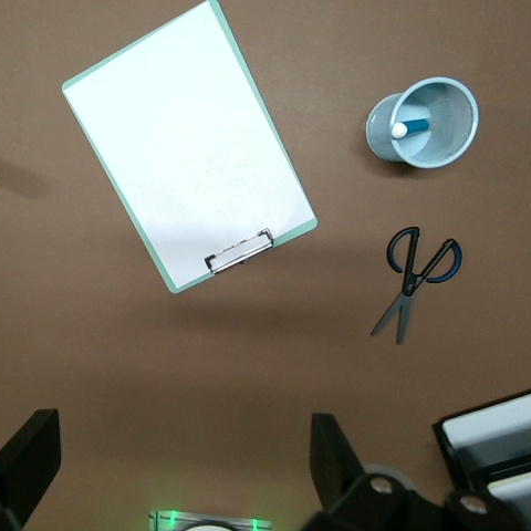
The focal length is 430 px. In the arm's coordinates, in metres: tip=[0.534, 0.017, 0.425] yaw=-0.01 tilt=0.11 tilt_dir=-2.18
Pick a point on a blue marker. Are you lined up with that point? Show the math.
Blue marker: pixel (397, 133)
Going straight down, the gripper lands at: (225, 247)
Error right in the image ≈ 0.177 m
Error up in the image ≈ 0.134 m
Image right, in the arm's axes = (cos(yaw), sin(yaw)) = (cos(-0.01), sin(-0.01)) = (1.000, -0.010)
Image up, in the arm's axes = (-sin(yaw), cos(yaw)) = (0.010, 1.000)
Move = error right · image right + error up · image up = 0.177 · (1.000, -0.010) + 0.134 · (0.010, 1.000) = (0.178, 0.132) m
New position = tip + move = (0.534, 0.017) + (0.178, 0.132) = (0.712, 0.149) m
Length of the move = √(0.178² + 0.132²) = 0.222 m
Lined up (within 0.02 m)? 0.222 ≥ 0.02, so no
